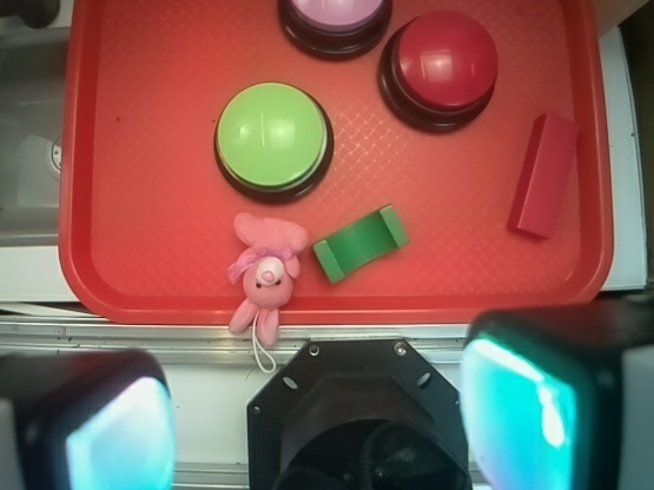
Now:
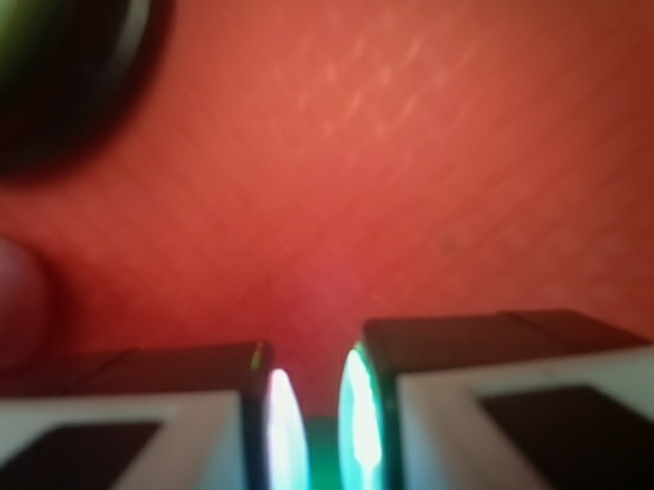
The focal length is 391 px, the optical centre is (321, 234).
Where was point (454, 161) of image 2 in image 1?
[419, 191]
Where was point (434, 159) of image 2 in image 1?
[413, 190]
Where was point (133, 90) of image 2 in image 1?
[321, 174]
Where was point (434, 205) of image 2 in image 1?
[414, 204]
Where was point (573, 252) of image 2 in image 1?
[456, 215]
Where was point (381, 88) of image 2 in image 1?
[396, 171]
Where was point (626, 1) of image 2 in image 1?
[466, 140]
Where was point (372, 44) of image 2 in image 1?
[393, 159]
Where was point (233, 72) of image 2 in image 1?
[353, 168]
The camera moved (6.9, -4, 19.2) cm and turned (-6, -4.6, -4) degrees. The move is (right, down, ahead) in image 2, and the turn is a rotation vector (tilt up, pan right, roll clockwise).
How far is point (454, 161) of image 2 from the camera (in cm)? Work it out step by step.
In image 1: (419, 191)
Lens distortion: small
With the camera's turn undone = (419, 191) rotated by (6, 4.6, 4) degrees = (459, 156)
Parallax in x = 459 - 454 = 5 px, too small to triangulate
Estimated depth: about 8.2 cm
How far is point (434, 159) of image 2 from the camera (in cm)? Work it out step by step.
In image 1: (413, 190)
Lens distortion: small
With the camera's turn undone = (413, 190) rotated by (6, 4.6, 4) degrees = (453, 154)
Parallax in x = 453 - 434 = 19 px
Pixels from centre = 453 - 321 = 132 px
Depth = (focal length * move right - pixels from centre * move ahead) / parallax = (391 * 6.9 - 132 * 19.2) / 19 = (2697.9 - 2534.4) / 19 = 163.5 / 19 = 8.6 cm
